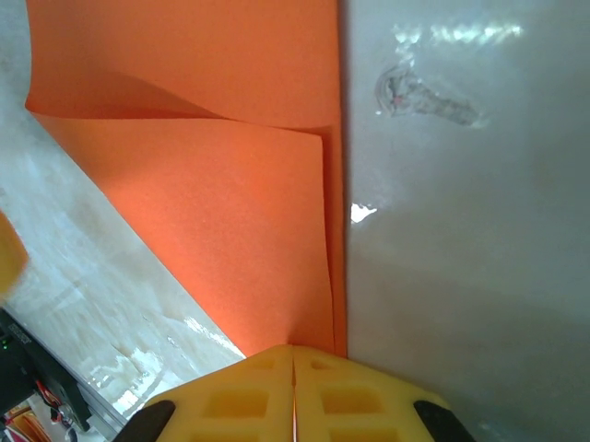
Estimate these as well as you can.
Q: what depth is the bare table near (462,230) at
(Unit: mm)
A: 52 mm.
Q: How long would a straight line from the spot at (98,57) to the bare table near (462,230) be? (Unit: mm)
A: 89 mm.
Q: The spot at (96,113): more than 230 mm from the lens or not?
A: No.
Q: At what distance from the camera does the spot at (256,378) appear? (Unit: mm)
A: 71 mm.
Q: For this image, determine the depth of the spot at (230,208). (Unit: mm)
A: 79 mm.
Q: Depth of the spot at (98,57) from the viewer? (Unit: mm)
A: 86 mm.
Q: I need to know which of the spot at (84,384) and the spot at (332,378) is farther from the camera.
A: The spot at (84,384).
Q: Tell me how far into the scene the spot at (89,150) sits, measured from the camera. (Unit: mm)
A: 106 mm.
